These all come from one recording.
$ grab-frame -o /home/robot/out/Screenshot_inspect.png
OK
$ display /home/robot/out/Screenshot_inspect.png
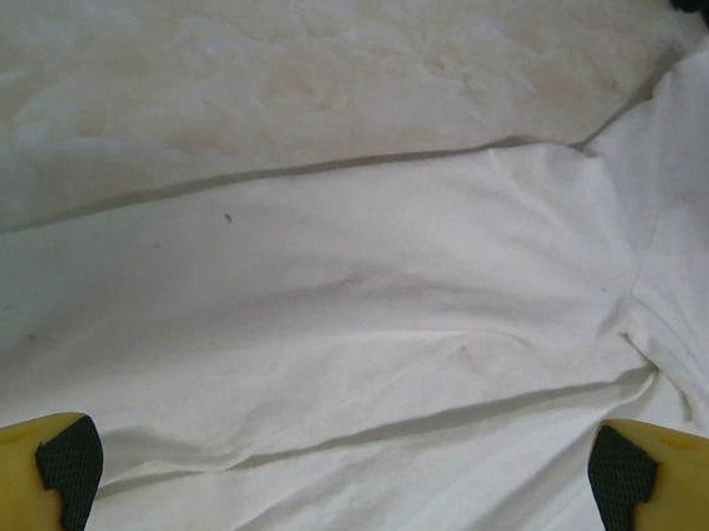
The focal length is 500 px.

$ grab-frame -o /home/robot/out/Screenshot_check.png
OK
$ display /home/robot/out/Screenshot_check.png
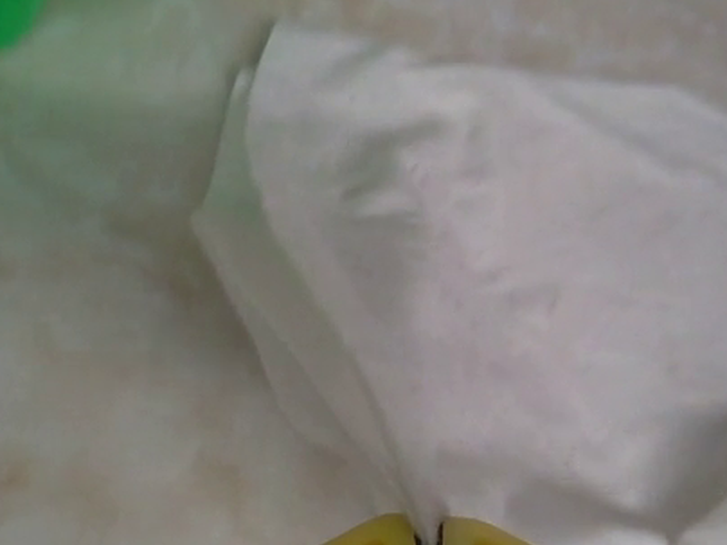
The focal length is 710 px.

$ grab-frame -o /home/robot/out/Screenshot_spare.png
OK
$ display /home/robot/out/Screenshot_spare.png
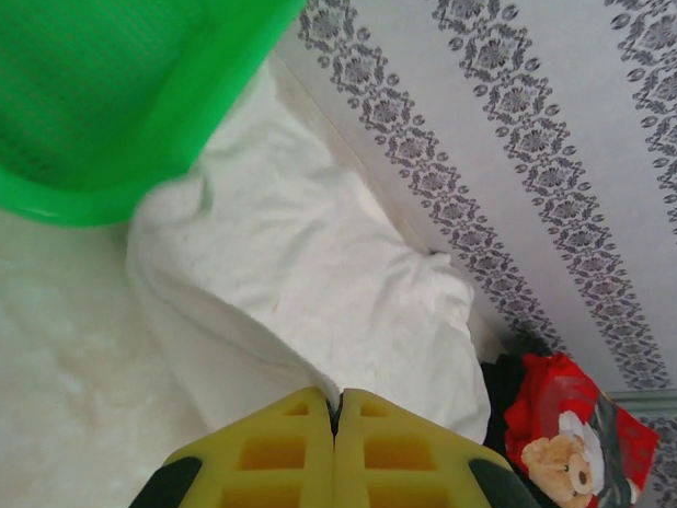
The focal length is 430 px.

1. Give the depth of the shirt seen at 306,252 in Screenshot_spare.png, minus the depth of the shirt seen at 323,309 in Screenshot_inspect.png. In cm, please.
20.5 cm.
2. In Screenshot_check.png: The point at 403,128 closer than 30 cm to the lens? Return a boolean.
False
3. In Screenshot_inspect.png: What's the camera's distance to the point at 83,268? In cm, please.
19.0 cm.
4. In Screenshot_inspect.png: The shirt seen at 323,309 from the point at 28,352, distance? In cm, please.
11.7 cm.
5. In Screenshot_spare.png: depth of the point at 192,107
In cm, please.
26.1 cm.
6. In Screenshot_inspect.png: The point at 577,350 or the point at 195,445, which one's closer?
The point at 195,445.
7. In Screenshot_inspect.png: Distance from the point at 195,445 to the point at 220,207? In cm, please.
10.0 cm.
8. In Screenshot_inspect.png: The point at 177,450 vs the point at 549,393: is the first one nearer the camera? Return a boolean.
True
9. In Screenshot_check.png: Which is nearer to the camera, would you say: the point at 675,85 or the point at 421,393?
The point at 421,393.
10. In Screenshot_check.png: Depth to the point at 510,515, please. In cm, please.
32.3 cm.
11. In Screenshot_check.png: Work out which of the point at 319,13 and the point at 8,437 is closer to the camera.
The point at 8,437.
